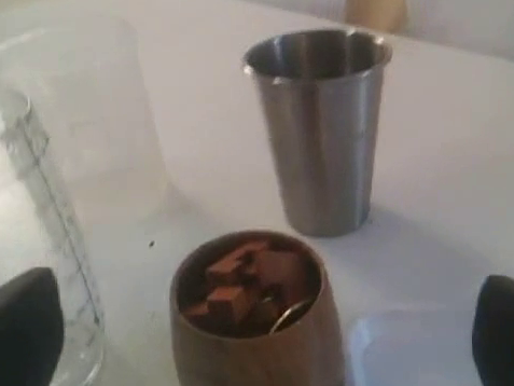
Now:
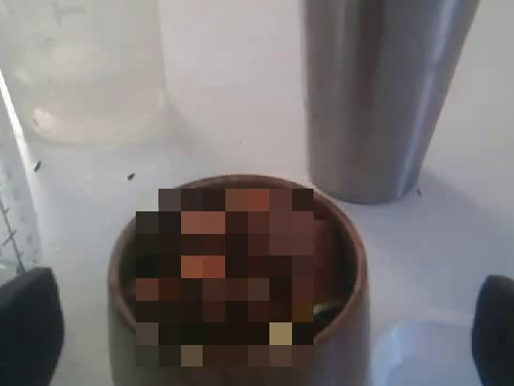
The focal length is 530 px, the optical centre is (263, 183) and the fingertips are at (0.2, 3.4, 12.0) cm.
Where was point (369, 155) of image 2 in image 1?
[328, 202]
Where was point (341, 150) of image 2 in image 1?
[307, 201]
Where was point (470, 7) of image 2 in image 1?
[377, 95]
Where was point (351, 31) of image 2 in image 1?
[299, 126]
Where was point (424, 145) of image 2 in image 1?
[367, 187]
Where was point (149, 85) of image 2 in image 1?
[153, 172]
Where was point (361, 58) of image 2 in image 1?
[309, 140]
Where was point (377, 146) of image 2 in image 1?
[333, 194]
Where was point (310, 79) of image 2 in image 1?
[276, 157]
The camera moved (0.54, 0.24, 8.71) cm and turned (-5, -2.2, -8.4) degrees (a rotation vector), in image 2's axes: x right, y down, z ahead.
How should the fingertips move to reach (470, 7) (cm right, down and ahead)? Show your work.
In image 1: (377, 95)
Lens distortion: small
Without the rotation = (377, 95) rotated by (5, 2.2, 8.4) degrees = (416, 65)
Disparity in y = 65 - 7 = 58 px
Pixels from centre = 65 - 183 = -118 px
Depth = (focal length * move down - pixels from centre * move ahead) / disparity = (530 * 0.24 - (-118) * 8.71) / 58 = (127.2 - (-1027.78)) / 58 = 1154.98 / 58 = 19.9 cm
Right of the camera = (x - centre x) * depth / focal length = (470 - 263) * 19.9 / 530 = 7.8 cm
Down from the camera = (y - centre y) * depth / focal length = (7 - 183) * 19.9 / 530 = -6.6 cm
Offset = (right, down, depth) - fingertips = (7.8, -6.6, 19.9) - (0.2, 3.4, 12.0) = (7.6, -10.0, 7.9) cm
Between the fingers? no
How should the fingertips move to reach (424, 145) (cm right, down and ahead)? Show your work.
In image 1: (367, 187)
Lens distortion: small
Without the rotation = (367, 187) rotated by (5, 2.2, 8.4) degrees = (390, 157)
Disparity in x = 390 - 424 = -34 px
Pixels from centre = 390 - 263 = 127 px
Depth = (focal length * move right - pixels from centre * move ahead) / disparity = (530 * 0.54 - 127 * 8.71) / (-34) = (286.2 - 1106.17) / (-34) = -819.97 / (-34) = 24.1 cm
Right of the camera = (x - centre x) * depth / focal length = (424 - 263) * 24.1 / 530 = 7.3 cm
Down from the camera = (y - centre y) * depth / focal length = (145 - 183) * 24.1 / 530 = -1.7 cm
Offset = (right, down, depth) - fingertips = (7.3, -1.7, 24.1) - (0.2, 3.4, 12.0) = (7.1, -5.1, 12.1) cm
Between the fingers? no
